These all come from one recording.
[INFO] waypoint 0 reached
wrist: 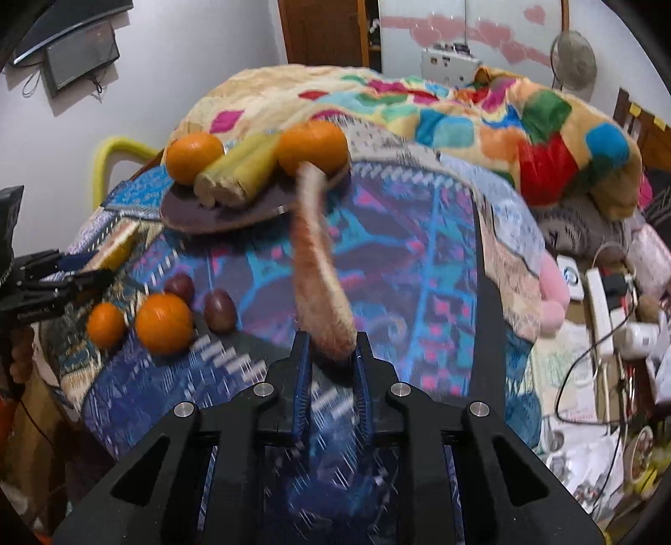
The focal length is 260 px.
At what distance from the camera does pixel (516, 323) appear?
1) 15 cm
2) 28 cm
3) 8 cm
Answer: 2
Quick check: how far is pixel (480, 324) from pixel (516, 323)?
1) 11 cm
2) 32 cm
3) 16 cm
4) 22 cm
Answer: 4
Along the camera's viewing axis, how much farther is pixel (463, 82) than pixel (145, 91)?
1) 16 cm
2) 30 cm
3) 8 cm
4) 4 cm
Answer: 1
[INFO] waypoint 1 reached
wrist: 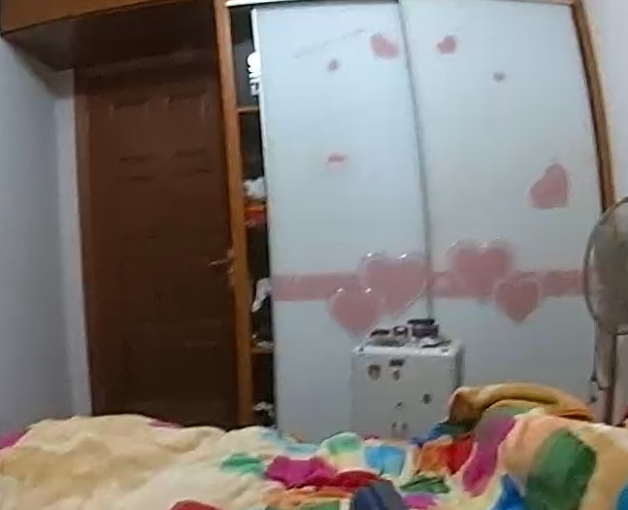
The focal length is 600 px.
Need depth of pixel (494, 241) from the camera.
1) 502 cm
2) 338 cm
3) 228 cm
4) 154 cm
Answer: 3
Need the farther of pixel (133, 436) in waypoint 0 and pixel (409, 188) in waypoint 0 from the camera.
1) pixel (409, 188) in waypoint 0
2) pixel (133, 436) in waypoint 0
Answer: 1
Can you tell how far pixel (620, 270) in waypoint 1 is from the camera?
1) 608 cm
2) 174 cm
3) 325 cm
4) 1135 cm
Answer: 2
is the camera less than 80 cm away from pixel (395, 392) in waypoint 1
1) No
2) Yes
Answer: 1
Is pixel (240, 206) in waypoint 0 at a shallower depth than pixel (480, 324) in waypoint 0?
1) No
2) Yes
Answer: 1
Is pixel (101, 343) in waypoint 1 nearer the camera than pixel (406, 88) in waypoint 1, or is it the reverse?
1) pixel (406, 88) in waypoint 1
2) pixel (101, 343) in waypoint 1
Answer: 1
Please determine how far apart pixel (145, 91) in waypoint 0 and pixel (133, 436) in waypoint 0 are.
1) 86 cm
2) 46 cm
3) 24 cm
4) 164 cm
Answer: 4
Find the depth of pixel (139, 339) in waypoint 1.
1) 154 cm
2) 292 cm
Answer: 2
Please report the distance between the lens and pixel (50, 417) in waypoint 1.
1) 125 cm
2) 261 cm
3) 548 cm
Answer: 2
